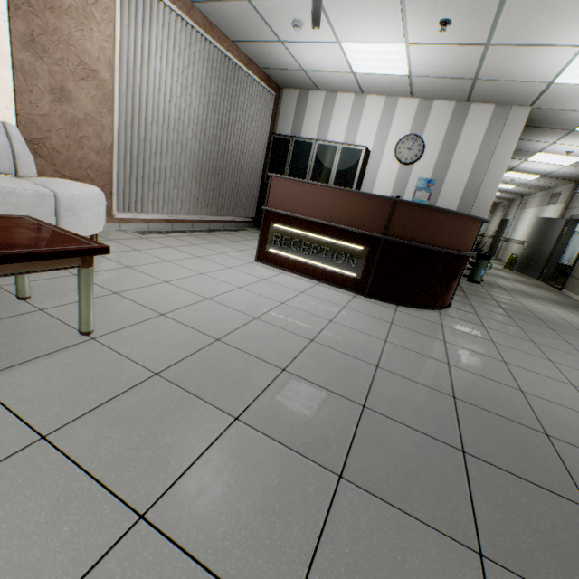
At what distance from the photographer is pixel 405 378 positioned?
196 centimetres

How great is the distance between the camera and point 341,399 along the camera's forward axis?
5.29ft

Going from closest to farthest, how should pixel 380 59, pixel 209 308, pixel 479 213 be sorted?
pixel 209 308, pixel 380 59, pixel 479 213

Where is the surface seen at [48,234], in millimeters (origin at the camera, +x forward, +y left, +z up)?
(1563, 1302, 296)

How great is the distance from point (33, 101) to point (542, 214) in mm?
15205

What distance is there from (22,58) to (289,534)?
4422mm

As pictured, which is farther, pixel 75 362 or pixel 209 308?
pixel 209 308

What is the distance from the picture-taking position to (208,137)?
17.0ft

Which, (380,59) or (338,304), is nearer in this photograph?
(338,304)

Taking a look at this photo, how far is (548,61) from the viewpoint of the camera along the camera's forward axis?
3770 millimetres

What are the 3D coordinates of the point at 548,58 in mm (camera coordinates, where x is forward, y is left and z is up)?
(3697, -3310, 2952)

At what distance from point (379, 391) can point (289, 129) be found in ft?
22.5

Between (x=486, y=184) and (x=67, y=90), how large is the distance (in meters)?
6.70

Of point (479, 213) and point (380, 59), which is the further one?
point (479, 213)

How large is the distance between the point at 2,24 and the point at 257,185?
4.68 meters

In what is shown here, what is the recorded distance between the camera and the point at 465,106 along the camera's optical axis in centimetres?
549

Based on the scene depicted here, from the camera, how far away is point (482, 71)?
4.32m

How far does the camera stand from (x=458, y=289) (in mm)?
5391

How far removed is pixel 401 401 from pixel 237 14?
5.48 meters

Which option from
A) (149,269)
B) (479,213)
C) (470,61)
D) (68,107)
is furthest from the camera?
(479,213)

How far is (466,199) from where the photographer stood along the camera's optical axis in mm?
5781

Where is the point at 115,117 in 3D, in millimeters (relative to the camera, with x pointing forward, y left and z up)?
(3738, 2249, 2225)

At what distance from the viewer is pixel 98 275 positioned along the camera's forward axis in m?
2.54
